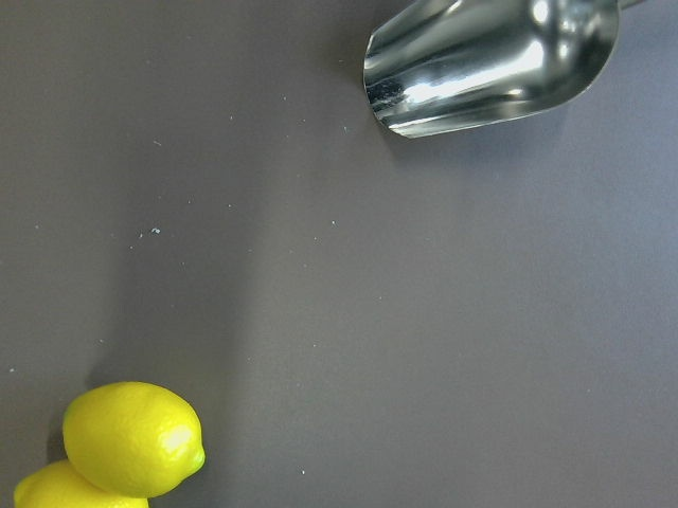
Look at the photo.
viewer distance to the shiny metal scoop @ <487, 64>:
29.7 cm.
distance camera to the surface at <10, 96>:
31.8 cm.
estimated depth of the surface at <239, 376>:
34.3 cm.
the surface at <246, 92> z distance from camera:
32.1 cm.
the surface at <643, 39> depth:
32.2 cm.
the surface at <251, 339> depth value:
34.0 cm.
